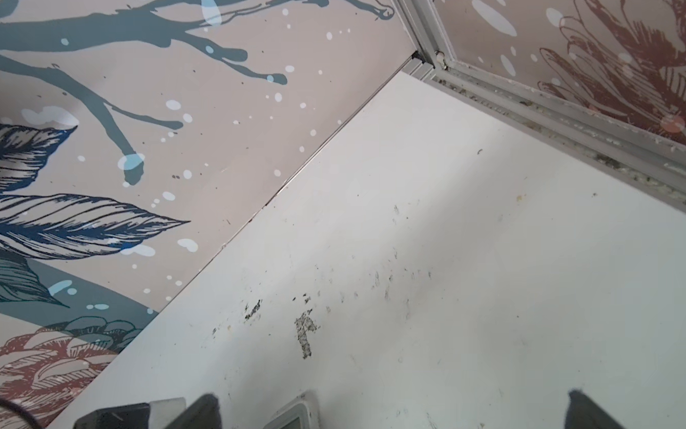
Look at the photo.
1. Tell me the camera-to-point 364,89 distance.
52.8 cm
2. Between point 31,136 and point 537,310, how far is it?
54.0 cm
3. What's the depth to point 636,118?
28.1 cm
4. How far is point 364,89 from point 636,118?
35.4 cm
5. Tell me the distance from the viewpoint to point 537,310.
22.9 cm
